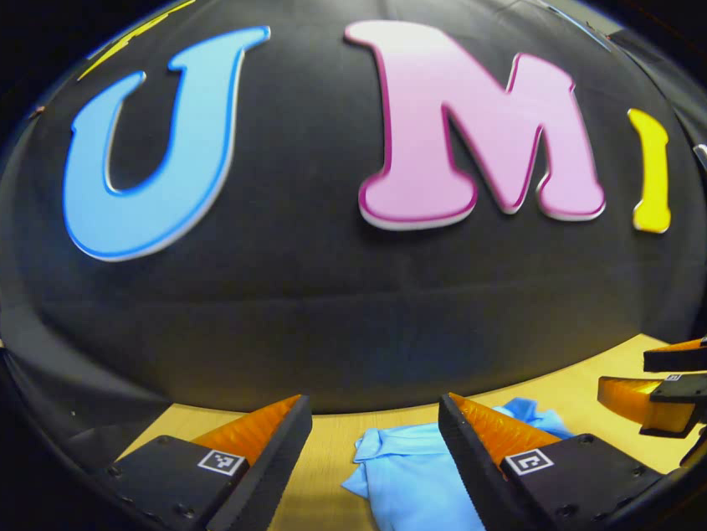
[INFO] distant one of the point at (346, 420), the wall at (309, 324): The point at (346, 420).
[INFO] distant one of the point at (435, 114), the point at (246, 296): The point at (246, 296).
[INFO] the point at (333, 260) to the wall at (309, 324) dist: 8.6 centimetres.
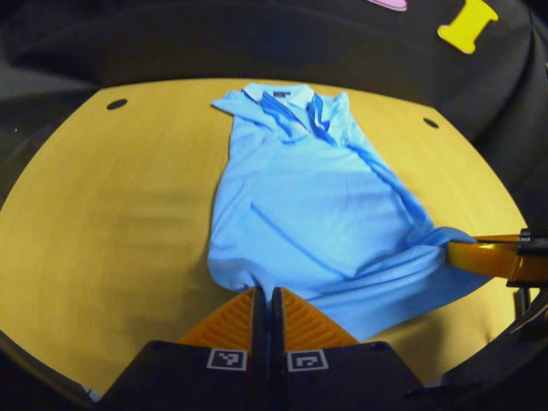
[INFO] distant one of the wooden table at (100, 214), the point at (393, 273): The wooden table at (100, 214).
[INFO] distant one of the point at (404, 278), the point at (335, 28): The point at (335, 28).
[INFO] the light blue polo shirt at (307, 206) to the wooden table at (100, 214) dist: 29.4 centimetres.
